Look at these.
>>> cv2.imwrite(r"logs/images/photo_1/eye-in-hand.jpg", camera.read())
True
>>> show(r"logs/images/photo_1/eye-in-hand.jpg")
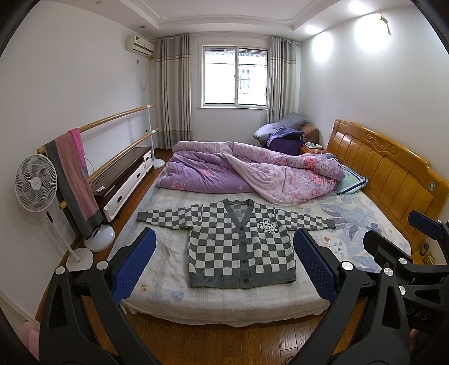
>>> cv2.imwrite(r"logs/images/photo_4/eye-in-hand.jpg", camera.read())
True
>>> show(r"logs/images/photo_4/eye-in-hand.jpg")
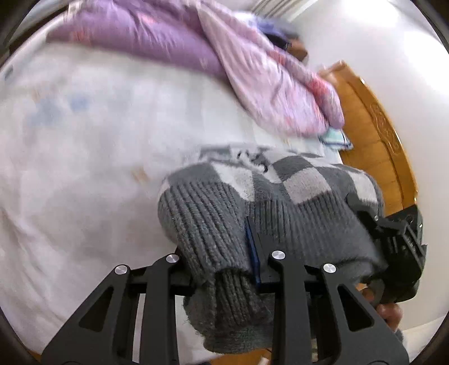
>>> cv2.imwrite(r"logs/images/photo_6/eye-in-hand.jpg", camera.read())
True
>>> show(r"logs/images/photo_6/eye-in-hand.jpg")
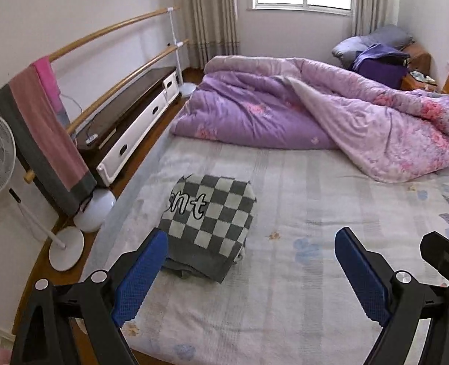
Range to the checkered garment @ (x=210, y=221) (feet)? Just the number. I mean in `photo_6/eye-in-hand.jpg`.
2
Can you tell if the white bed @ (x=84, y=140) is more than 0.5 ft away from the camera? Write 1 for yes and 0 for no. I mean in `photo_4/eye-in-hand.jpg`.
1
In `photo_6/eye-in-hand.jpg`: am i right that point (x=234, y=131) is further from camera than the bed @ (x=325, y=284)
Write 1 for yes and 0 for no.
1
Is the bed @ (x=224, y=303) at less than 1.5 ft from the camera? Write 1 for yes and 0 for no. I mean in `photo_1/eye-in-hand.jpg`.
0
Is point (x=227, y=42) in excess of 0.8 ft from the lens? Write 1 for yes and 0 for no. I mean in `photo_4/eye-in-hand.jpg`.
1
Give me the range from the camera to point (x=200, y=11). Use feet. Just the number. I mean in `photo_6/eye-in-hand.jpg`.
8
